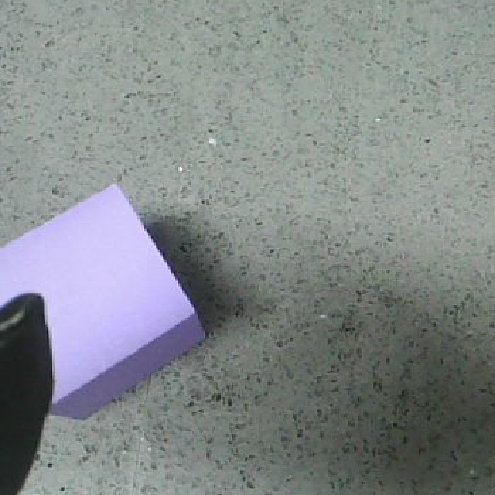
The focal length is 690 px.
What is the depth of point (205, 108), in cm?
34.8
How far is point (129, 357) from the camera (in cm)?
24.7
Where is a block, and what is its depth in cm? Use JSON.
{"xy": [119, 313], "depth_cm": 24.9}
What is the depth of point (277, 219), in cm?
32.7
